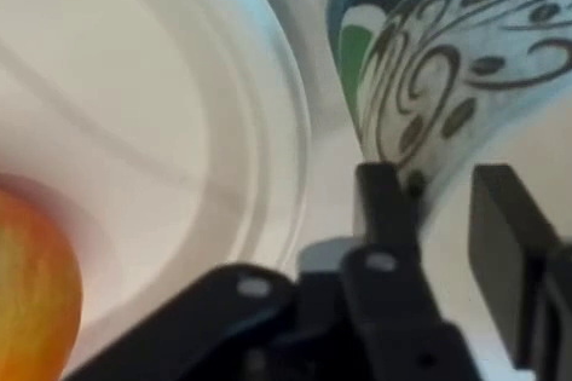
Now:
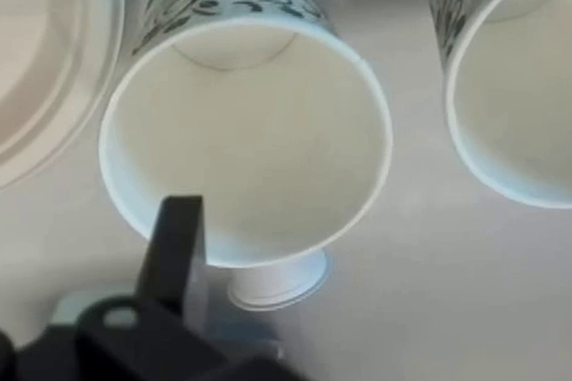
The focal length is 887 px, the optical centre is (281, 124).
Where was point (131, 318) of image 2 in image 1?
on the gripper
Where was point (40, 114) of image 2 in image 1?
[240, 236]
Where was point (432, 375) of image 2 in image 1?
out of view
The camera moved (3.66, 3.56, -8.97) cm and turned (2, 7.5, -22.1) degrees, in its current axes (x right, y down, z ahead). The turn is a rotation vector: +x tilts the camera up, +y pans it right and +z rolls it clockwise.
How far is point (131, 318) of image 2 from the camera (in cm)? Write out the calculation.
Match in image 1: it moves with the camera, so can't triangulate
Estimated depth ~ 11.5 cm
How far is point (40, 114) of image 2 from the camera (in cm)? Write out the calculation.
Match in image 1: (240, 236)
Lens distortion: small
Without the rotation = (240, 236) rotated by (-2, -7.5, 22.1) degrees = (78, 222)
Disparity in y = 222 - 114 = 108 px
Pixels from centre = 222 - 124 = 98 px
Depth = (focal length * move down - pixels from centre * move ahead) / disparity = (887 * 3.56 - 98 * (-8.97)) / 108 = (3157.72 - (-879.06)) / 108 = 4036.78 / 108 = 37.4 cm
